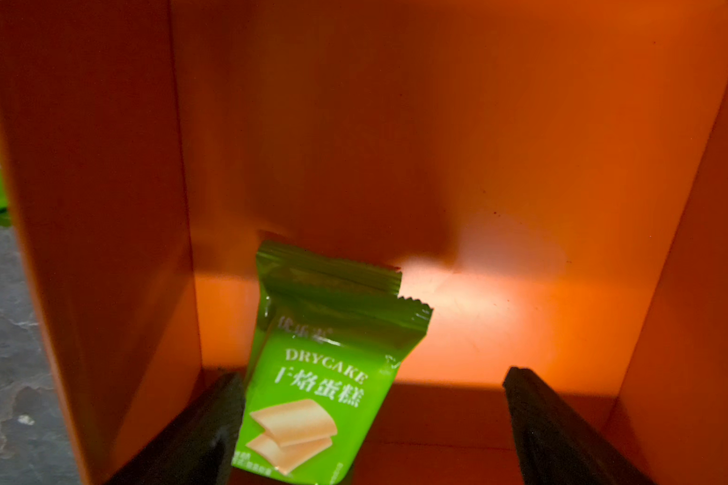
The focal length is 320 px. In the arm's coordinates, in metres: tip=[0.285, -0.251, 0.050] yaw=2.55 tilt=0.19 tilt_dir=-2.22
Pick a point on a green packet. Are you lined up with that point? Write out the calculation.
Green packet: pixel (313, 395)
Where the gripper would land: (376, 369)
Gap right in the picture ≈ -0.020 m
Gap up in the picture ≈ -0.009 m
Picture right, in the arm's axes = (cos(yaw), sin(yaw)) = (cos(2.55), sin(2.55)) = (-0.830, 0.558)
Picture up, in the arm's axes = (-sin(yaw), cos(yaw)) = (-0.558, -0.830)
Move = gap right × picture right + gap up × picture up = -0.020 × (-0.830, 0.558) + (-0.009) × (-0.558, -0.830) = (0.022, -0.004) m
Target = tip + move = (0.285, -0.251) + (0.022, -0.004) = (0.307, -0.255) m
Length of the move = √(0.022² + (-0.004)²) = 0.022 m
Lined up (within 0.02 m)? 0.022 ≥ 0.02, so no
